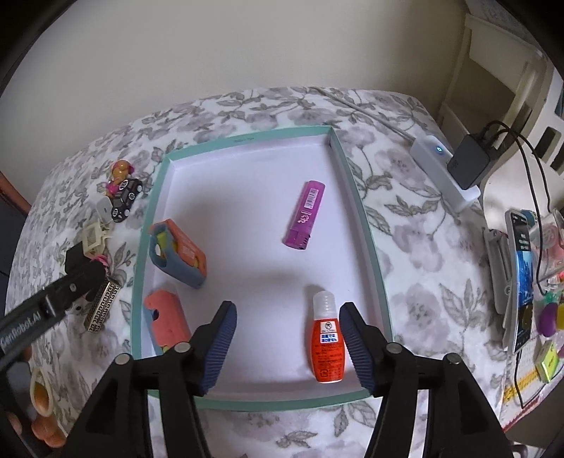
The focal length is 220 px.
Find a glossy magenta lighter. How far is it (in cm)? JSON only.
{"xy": [305, 215], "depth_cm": 21.0}
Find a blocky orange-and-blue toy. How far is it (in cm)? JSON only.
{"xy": [177, 254], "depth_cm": 15.6}
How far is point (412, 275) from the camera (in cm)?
19.1
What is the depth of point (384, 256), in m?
0.20
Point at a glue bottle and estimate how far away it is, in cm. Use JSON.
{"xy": [326, 346], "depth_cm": 15.2}
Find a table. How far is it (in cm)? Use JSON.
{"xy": [405, 267], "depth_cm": 19.5}
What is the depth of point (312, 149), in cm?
26.4
